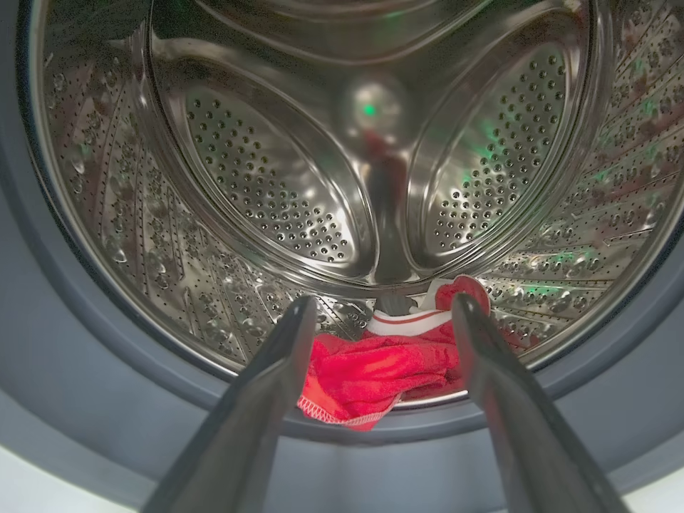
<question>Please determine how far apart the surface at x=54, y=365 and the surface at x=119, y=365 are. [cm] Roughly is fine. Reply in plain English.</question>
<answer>Around 3 centimeters, point to point.</answer>
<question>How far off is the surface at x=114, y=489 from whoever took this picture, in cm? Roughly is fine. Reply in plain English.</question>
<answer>Estimated at 18 centimeters.</answer>
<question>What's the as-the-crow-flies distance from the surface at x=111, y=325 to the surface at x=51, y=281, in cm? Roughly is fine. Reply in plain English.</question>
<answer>About 4 centimeters, straight-line.</answer>
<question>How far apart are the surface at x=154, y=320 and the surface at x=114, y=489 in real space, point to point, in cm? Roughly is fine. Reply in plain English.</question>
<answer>About 10 centimeters.</answer>
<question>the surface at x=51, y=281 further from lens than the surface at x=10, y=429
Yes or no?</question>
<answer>yes</answer>
